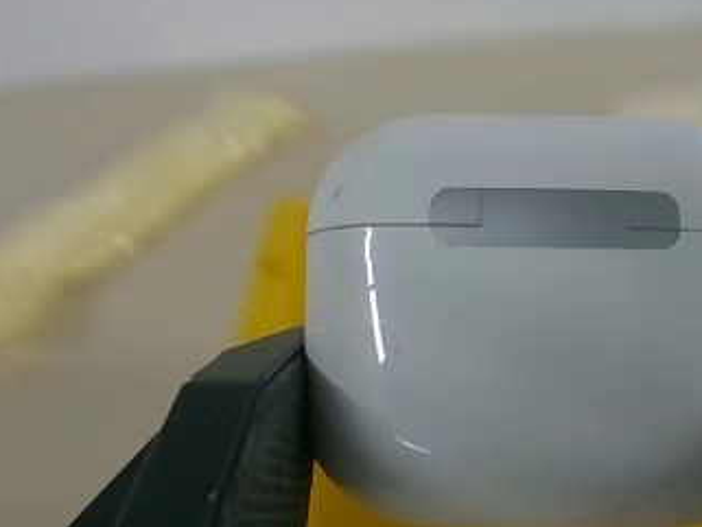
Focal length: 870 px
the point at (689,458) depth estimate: 79 mm.
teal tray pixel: Not in the image.
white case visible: Yes.
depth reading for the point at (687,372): 81 mm.
